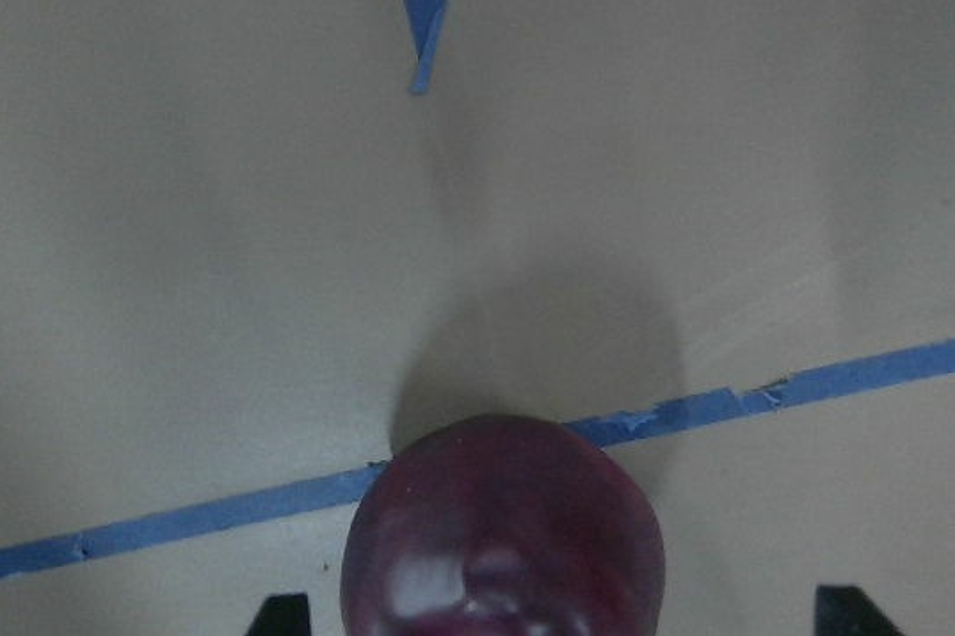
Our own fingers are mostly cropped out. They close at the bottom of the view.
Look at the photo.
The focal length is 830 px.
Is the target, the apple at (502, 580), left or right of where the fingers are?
left
